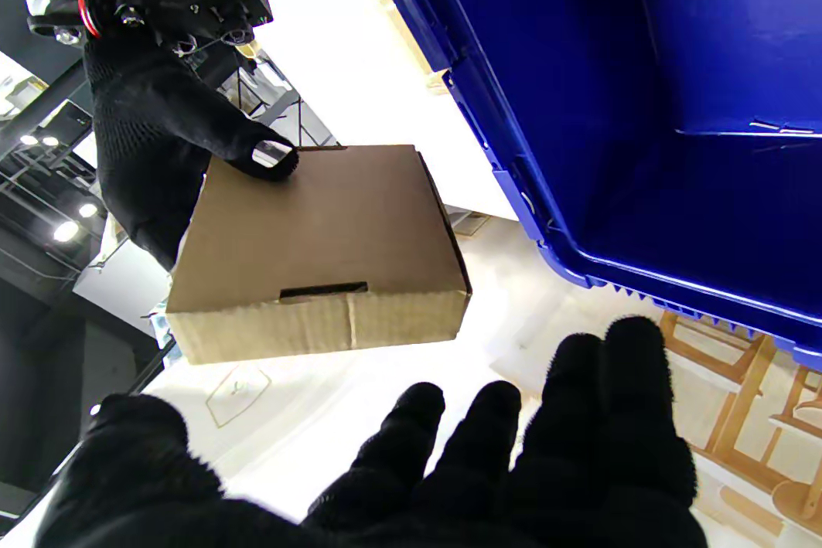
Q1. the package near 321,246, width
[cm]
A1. about 10 centimeters

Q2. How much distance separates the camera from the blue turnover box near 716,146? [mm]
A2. about 308 millimeters

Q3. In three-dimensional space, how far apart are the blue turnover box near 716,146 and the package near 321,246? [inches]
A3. about 12 inches

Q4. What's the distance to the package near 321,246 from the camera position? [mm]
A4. about 163 millimeters

